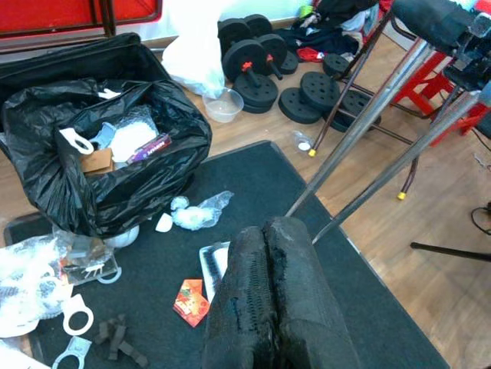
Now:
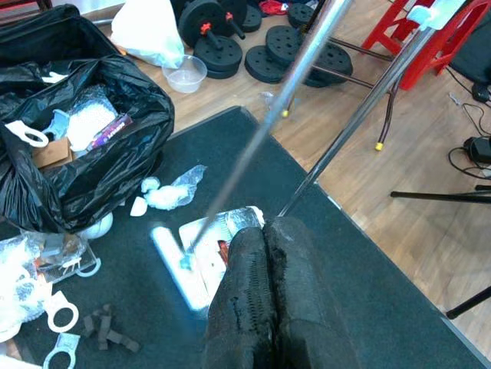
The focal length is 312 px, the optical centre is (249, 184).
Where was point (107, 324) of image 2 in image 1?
[121, 333]
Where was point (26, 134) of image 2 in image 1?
[76, 140]
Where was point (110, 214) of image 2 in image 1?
[137, 226]
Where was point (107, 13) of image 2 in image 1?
[159, 43]
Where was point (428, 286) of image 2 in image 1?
[445, 346]
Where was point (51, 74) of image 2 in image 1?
[105, 90]
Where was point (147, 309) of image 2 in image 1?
[159, 325]
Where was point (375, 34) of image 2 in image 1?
[405, 89]
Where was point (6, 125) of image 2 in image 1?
[60, 131]
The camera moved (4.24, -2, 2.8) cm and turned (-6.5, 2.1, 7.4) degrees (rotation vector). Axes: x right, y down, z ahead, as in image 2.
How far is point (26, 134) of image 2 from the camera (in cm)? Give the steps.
Same point in image 1: (76, 140)
Lens distortion: small
With the camera's turn undone = (76, 140) rotated by (6.5, -2.1, -7.4) degrees = (50, 126)
Parallax in x = 50 - 26 = 24 px
Pixels from centre = 50 - 249 = -199 px
Depth = (focal length × move right - pixels from centre × move ahead) / parallax = (312 × 4.24 - (-199) × 2.8) / 24 = (1322.88 - (-557.2)) / 24 = 1880.08 / 24 = 78.3 cm
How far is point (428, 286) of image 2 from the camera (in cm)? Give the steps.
Same point in image 1: (445, 346)
Lens distortion: small
With the camera's turn undone = (445, 346) rotated by (6.5, -2.1, -7.4) degrees = (437, 277)
Parallax in x = 437 - 428 = 9 px, too small to triangulate
Depth ≈ 101.3 cm
